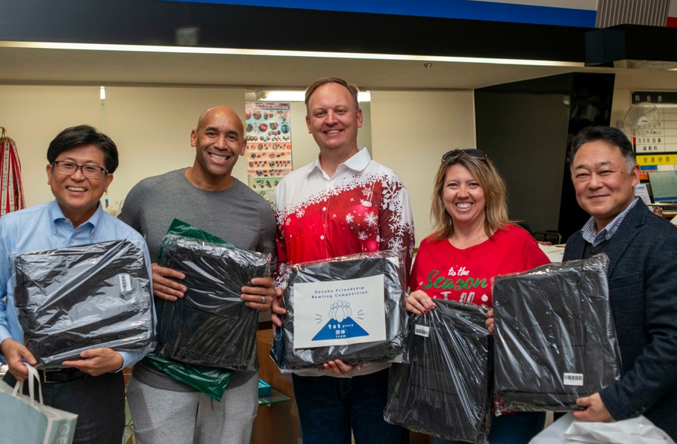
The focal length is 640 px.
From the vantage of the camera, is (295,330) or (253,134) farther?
(253,134)

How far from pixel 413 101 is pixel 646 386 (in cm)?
569

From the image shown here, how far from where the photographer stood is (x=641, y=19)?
21.4 feet

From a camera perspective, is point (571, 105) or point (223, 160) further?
point (571, 105)

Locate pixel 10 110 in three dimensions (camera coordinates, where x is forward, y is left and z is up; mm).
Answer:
(5486, 2828, 961)

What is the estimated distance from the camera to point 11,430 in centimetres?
164

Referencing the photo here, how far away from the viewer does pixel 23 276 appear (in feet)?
5.57

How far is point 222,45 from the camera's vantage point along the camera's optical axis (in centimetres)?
451

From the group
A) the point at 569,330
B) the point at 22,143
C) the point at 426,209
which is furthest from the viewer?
the point at 426,209

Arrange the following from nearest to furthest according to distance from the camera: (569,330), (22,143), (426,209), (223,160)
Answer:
(569,330), (223,160), (22,143), (426,209)

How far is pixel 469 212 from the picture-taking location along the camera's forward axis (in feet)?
6.49

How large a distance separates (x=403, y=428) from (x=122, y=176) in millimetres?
4429

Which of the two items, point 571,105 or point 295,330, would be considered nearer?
point 295,330

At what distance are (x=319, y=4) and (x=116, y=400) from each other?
13.7 feet

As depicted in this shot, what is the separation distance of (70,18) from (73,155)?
106 inches

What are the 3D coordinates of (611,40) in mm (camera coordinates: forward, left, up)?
(5711, -2434, 1613)

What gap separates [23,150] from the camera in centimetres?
554

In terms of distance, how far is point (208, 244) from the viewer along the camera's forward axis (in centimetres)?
192

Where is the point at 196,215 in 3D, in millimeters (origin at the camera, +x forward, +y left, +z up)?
(2061, 457, 20)

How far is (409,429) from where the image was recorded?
2.01 meters

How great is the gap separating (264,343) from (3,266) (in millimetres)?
1113

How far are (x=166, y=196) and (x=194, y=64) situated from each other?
3247mm

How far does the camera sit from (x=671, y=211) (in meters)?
6.97
